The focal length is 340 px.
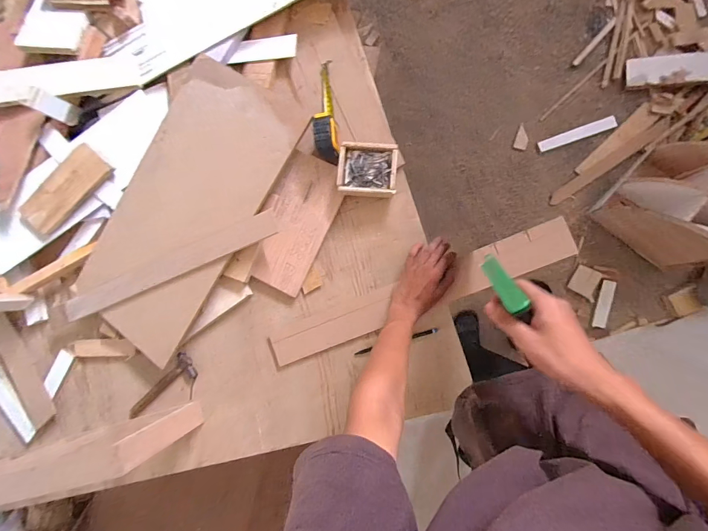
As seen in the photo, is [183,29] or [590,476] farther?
[183,29]

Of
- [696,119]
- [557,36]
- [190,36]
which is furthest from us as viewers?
[557,36]

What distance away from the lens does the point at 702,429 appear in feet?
3.699

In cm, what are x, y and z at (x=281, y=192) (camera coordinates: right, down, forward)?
(-15.0, -15.1, 70.0)

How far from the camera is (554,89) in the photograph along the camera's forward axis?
1305 mm

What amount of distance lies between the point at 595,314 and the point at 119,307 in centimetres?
148.8

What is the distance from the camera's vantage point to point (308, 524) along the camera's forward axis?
247 millimetres

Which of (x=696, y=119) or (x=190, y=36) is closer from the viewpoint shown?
(x=190, y=36)

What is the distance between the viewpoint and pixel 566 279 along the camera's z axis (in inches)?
50.47

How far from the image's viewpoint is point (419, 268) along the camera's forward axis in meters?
0.624

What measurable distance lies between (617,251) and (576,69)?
27.77 inches

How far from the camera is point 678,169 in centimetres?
114.1

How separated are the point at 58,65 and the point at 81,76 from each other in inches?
2.04

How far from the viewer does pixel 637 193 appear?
1132 millimetres

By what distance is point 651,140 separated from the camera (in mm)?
1234

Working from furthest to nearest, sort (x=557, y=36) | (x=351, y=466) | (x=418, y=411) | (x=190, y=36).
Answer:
(x=557, y=36), (x=190, y=36), (x=418, y=411), (x=351, y=466)

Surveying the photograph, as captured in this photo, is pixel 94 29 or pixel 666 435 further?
pixel 94 29

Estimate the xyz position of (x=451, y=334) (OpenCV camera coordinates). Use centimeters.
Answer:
(18.8, 13.3, 65.5)

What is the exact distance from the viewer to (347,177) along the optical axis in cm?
65.8

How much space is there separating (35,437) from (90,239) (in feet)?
1.538

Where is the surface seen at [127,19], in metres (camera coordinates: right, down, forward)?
(-0.536, -0.583, 0.806)

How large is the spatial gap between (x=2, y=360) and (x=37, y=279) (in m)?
0.262

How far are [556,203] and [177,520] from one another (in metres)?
1.882
